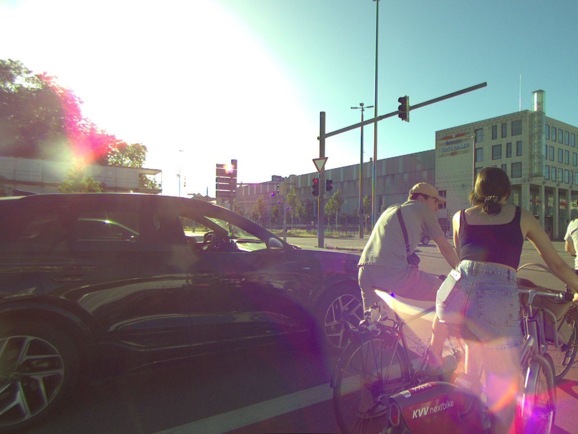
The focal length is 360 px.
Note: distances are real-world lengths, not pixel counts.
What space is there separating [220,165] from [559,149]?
216 feet

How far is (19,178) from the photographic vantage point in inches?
1608

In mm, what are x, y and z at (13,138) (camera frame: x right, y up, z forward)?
(-35897, 9790, 48135)

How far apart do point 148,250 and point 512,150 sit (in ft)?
231

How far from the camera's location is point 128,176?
46.0 meters

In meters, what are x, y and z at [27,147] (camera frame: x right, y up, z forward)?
(-32.87, 8.37, 46.43)

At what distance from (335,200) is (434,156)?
39.1m

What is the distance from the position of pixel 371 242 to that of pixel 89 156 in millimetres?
57094

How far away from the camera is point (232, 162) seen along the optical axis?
3359 centimetres

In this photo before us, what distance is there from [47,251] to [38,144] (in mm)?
54437

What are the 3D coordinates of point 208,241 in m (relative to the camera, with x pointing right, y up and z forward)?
(-1.03, -0.31, 4.59)

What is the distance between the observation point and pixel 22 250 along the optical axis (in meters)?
2.62

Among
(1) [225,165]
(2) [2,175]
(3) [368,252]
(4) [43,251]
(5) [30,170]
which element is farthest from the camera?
(5) [30,170]

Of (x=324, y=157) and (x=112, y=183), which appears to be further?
(x=112, y=183)

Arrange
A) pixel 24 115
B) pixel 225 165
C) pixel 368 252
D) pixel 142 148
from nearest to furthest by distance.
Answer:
pixel 368 252
pixel 225 165
pixel 24 115
pixel 142 148

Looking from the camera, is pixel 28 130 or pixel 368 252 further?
pixel 28 130

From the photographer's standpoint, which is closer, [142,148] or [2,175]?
[2,175]

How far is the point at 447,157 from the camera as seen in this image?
7027 centimetres

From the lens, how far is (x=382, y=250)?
96.3 inches

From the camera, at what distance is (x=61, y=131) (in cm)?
5519

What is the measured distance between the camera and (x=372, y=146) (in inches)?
772

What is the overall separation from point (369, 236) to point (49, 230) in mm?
2482

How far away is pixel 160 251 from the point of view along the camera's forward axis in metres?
3.04
